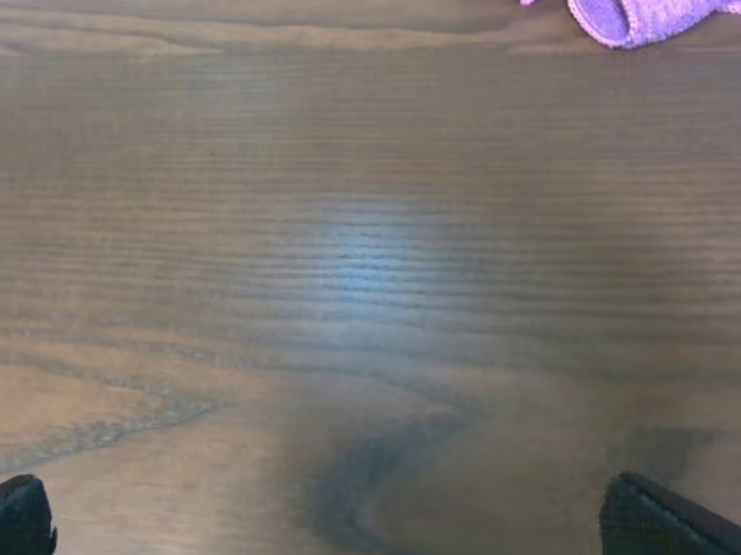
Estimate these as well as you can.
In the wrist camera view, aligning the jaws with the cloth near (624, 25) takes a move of 5.4 inches right and 3.3 inches up.
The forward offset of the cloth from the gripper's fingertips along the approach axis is 8.4 inches.
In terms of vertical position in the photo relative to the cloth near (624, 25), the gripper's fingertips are further down.
